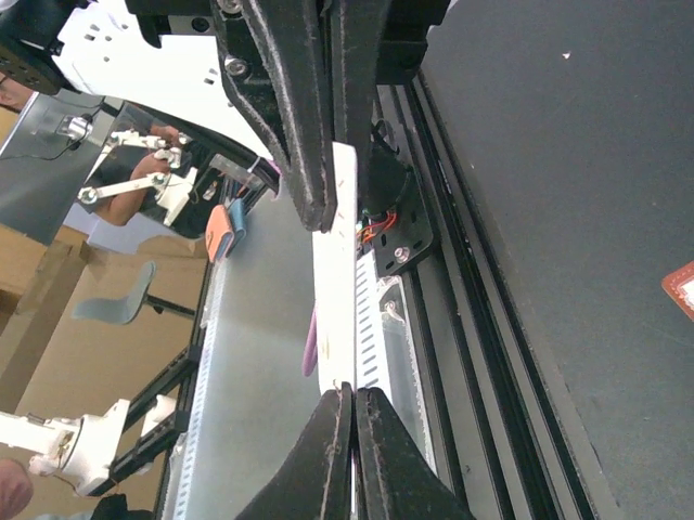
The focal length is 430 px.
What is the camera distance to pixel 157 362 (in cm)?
277.5

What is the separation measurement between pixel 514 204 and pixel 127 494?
3.201 feet

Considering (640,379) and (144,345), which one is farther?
(144,345)

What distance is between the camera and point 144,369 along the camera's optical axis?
8.958ft

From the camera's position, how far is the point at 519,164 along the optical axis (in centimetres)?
34.1

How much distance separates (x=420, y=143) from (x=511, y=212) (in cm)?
16.0

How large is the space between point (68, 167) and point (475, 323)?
2.946 feet

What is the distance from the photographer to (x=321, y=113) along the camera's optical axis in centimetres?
9.1

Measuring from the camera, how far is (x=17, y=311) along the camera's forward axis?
112.86 inches

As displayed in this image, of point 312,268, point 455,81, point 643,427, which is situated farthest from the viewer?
point 312,268

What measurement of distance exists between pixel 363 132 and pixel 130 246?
358.4 centimetres

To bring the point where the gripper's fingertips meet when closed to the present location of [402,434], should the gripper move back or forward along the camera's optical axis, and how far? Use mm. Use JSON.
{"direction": "back", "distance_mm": 26}

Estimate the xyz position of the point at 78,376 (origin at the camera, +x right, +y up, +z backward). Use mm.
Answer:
(-1626, -710, -2588)

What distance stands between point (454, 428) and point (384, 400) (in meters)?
0.23

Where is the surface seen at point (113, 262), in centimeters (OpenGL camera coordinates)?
(-173.0, -1.0, -318.1)

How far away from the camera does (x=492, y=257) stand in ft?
1.07

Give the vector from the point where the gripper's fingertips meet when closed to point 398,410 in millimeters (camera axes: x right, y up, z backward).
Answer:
(41, -82, -234)

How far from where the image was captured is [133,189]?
1.34 meters

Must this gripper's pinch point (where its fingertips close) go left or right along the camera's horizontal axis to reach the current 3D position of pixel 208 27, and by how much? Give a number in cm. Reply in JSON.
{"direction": "left", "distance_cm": 4.9}

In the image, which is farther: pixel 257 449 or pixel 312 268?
pixel 312 268

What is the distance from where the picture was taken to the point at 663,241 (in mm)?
233

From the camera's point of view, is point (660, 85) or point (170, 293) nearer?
point (660, 85)

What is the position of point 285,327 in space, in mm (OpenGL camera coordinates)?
(-72, -84, -537)

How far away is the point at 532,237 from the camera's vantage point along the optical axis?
0.30 metres

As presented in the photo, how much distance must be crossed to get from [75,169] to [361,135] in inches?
38.54

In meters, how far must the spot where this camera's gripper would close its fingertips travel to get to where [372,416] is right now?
0.02

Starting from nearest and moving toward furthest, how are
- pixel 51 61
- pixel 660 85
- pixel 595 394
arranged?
pixel 595 394 < pixel 660 85 < pixel 51 61
